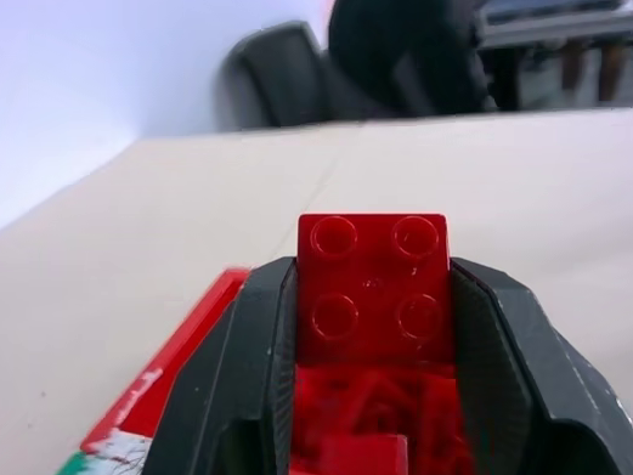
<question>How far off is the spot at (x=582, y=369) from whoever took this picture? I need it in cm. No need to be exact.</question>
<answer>6</answer>
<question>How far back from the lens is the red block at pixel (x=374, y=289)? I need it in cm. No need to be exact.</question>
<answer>9</answer>
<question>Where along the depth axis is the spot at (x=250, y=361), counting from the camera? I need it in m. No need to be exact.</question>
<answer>0.07</answer>
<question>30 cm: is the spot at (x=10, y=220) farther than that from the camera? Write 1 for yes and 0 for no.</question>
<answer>1</answer>
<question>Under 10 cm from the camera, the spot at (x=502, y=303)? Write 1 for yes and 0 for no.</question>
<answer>1</answer>
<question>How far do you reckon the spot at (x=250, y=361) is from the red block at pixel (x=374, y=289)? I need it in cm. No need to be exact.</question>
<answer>4</answer>
